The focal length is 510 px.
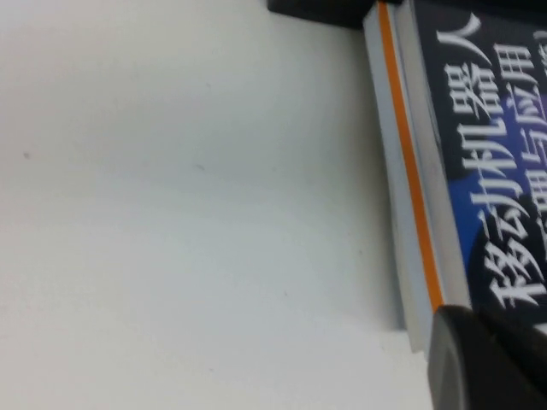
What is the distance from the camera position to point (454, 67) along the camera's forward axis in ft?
0.862

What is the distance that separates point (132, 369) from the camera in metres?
0.229

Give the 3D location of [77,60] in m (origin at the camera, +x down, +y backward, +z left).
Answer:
(-0.079, -0.277, 0.106)

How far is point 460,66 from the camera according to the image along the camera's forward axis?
0.866 feet

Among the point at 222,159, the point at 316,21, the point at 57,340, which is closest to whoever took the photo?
the point at 57,340

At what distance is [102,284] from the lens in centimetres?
23.8

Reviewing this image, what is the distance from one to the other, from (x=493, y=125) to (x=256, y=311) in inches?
5.91

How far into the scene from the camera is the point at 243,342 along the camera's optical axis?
246mm

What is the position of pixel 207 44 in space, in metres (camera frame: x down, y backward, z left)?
(-0.096, -0.303, 0.040)

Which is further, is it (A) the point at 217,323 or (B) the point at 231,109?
(B) the point at 231,109

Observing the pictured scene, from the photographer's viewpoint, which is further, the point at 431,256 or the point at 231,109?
the point at 231,109

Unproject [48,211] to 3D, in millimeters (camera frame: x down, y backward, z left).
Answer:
(2, -244, 107)

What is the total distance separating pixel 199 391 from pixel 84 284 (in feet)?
0.236

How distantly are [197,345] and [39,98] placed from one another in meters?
0.148

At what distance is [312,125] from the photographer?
30.3 cm

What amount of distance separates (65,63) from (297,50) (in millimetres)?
136

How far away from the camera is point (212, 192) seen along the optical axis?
270 millimetres

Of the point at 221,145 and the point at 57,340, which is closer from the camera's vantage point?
the point at 57,340

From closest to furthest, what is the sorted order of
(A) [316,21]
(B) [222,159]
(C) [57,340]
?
(C) [57,340] < (B) [222,159] < (A) [316,21]

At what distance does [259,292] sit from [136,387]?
0.071 m

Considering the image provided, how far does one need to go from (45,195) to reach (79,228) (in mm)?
23

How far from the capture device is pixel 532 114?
266 mm

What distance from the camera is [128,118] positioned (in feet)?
0.895
